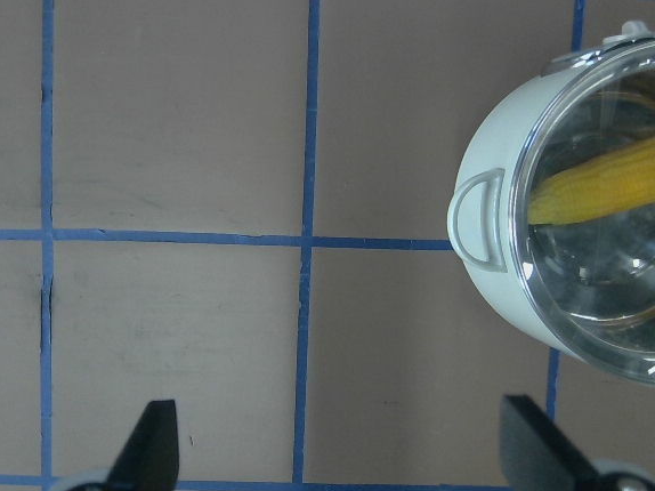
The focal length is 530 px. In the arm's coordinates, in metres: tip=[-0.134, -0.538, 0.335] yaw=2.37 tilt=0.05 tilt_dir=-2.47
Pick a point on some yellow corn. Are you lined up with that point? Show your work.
Yellow corn: pixel (613, 183)
Spot straight below the gripper: (304, 262)
Gap right in the picture ≈ 0.232 m
Gap up in the picture ≈ 0.070 m
Picture right, in the arm's axes = (cos(yaw), sin(yaw)) = (cos(2.37), sin(2.37)) = (-0.717, 0.697)
Picture up, in the arm's axes = (-sin(yaw), cos(yaw)) = (-0.697, -0.717)
Move = gap right × picture right + gap up × picture up = 0.232 × (-0.717, 0.697) + 0.070 × (-0.697, -0.717) = (-0.215, 0.112) m
Goal = tip + move = (-0.134, -0.538) + (-0.215, 0.112) = (-0.349, -0.426) m
Distance to move = √((-0.215)² + 0.112²) = 0.242 m
Lined up (within 0.02 m)? 0.242 ≥ 0.02, so no
